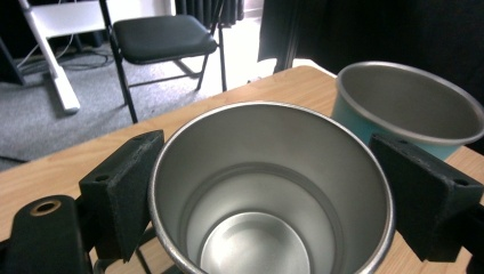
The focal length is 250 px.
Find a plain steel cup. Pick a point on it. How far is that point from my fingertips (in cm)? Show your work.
Where the fingertips would meet: pixel (263, 153), depth ≈ 11.4 cm
Plain steel cup: pixel (269, 196), depth ≈ 11.8 cm
Ahead = object depth - fingertip depth = 11.8 - 11.4 = 0.4 cm
Right of the fingertips ≈ 0.4 cm
Down from the fingertips ≈ 2.1 cm
Total distance = √(ahead² + right² + down²) = √(0.4² + 0.4² + 2.1²) = 2.2 cm
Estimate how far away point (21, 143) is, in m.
1.126
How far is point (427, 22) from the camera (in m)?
0.988
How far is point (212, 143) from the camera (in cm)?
9.7
